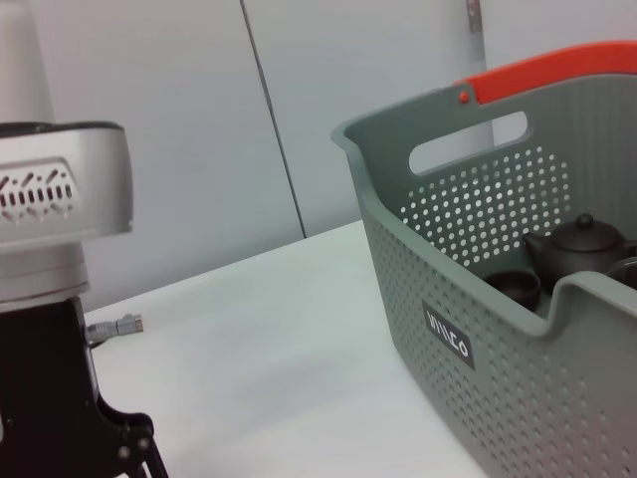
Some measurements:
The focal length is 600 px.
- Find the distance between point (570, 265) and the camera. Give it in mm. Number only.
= 495
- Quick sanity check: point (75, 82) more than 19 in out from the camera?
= Yes.
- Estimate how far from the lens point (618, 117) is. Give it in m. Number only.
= 0.50
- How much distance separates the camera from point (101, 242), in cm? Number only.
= 72
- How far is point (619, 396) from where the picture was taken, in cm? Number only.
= 21
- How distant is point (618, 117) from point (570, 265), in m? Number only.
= 0.13
